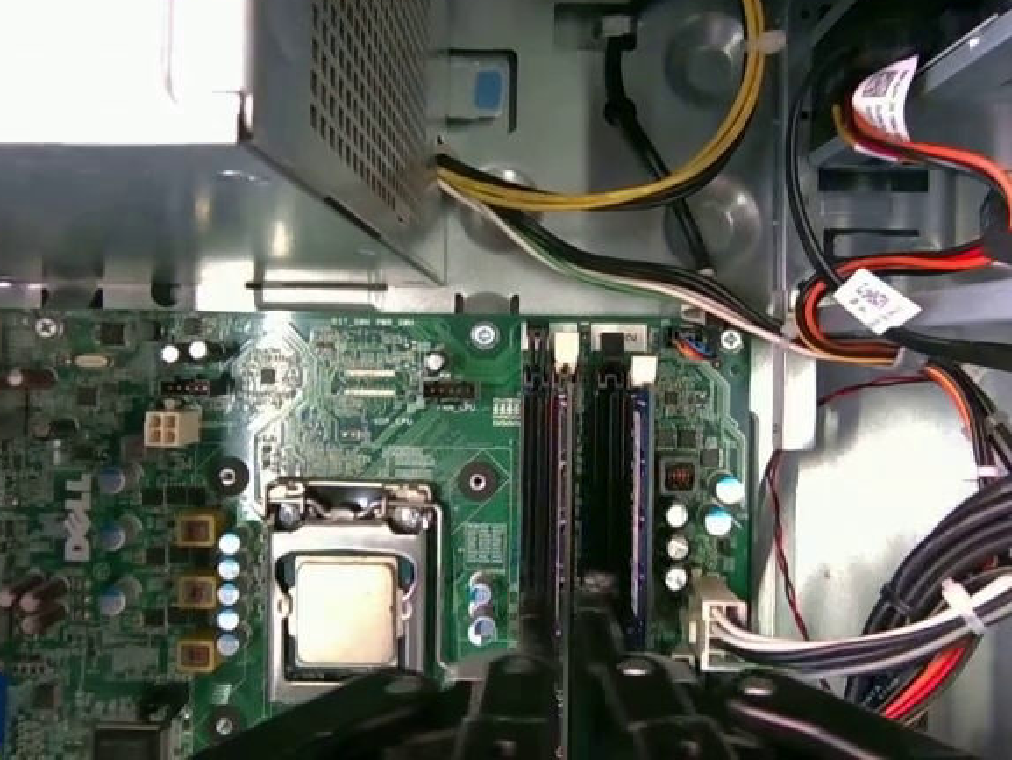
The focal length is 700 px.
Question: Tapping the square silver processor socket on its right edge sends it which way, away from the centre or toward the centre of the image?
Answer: away from the centre

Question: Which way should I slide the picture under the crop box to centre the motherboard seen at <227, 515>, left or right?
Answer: right

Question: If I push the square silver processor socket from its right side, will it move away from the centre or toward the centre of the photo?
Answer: away from the centre

